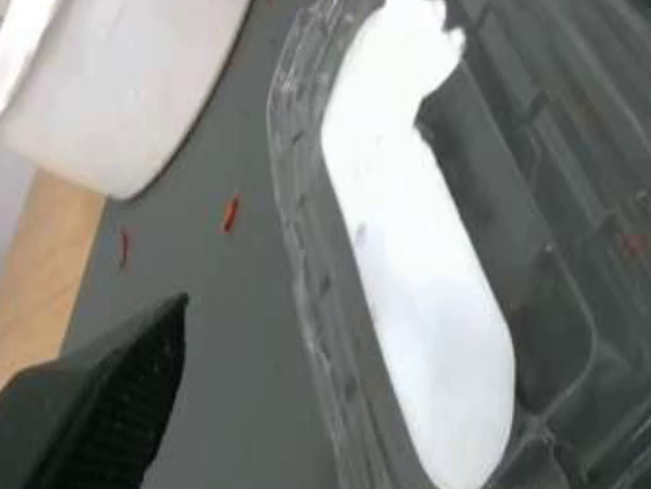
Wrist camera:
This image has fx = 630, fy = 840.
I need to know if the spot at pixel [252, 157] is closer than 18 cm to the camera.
no
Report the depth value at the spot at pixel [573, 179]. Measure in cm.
14.1
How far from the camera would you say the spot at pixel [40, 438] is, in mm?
78
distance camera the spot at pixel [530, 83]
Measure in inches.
6.1
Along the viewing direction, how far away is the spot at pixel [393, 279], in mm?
161
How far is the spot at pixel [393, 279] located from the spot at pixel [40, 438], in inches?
3.9
